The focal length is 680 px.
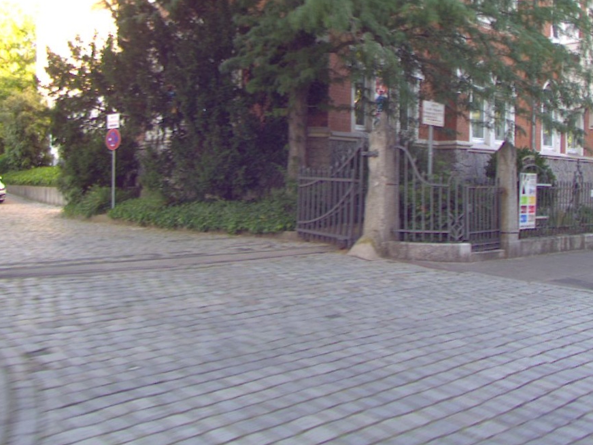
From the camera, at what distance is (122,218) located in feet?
60.0

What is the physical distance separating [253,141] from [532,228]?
20.4ft

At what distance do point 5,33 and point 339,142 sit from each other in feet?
136

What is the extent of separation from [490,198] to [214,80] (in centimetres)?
631

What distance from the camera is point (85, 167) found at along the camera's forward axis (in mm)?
20022

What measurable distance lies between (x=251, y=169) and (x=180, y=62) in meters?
2.90

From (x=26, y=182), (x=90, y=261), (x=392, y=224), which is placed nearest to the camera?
(x=90, y=261)

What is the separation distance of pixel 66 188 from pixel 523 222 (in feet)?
54.6

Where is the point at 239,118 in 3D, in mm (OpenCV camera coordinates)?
(-1294, -2223, 14836)

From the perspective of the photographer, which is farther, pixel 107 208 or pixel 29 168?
pixel 29 168

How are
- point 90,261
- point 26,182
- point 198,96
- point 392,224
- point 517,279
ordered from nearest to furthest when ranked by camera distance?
1. point 90,261
2. point 517,279
3. point 392,224
4. point 198,96
5. point 26,182

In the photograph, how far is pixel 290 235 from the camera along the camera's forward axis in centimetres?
1345

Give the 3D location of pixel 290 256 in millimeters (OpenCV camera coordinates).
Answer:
(-109, 499, 10429)

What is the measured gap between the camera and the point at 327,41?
1328cm

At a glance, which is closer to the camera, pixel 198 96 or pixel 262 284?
pixel 262 284

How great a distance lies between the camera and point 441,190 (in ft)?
38.6

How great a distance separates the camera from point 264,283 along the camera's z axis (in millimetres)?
8012

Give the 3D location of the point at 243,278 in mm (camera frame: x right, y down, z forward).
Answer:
(-659, 656, 8249)

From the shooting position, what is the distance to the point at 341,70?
15.8 meters

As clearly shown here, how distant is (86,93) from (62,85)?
41.3 inches

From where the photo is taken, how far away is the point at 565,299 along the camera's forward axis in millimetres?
8151

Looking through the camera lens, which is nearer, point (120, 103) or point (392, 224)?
point (392, 224)

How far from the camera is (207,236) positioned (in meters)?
13.0
